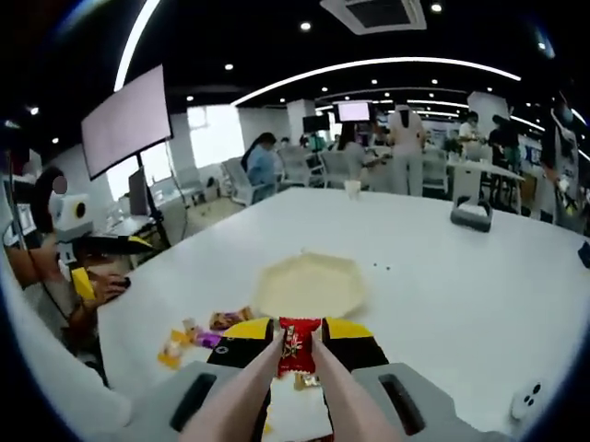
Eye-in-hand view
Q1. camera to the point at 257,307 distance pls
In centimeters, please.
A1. 31.7 cm

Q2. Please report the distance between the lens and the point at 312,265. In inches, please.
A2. 17.2 in

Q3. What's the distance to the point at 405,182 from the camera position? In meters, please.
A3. 2.007 m

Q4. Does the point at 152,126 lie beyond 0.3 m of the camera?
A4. yep

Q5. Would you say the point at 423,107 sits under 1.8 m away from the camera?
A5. nope

